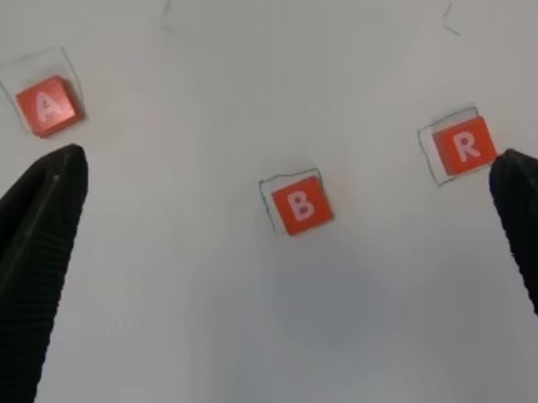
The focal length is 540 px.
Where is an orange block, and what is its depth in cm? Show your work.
Position in the image: (303, 205)
Edges: (279, 215), (326, 196)
Size in pixels = √((326 − 279)² + (215 − 196)²) = 51 px
True size ≈ 3.1 cm
Depth = focal length × true size ÷ size in pixels = 540 × 3.1 ÷ 51 = 32.8 cm
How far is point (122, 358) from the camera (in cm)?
35.1
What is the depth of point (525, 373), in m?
0.35
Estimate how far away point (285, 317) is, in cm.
35.2
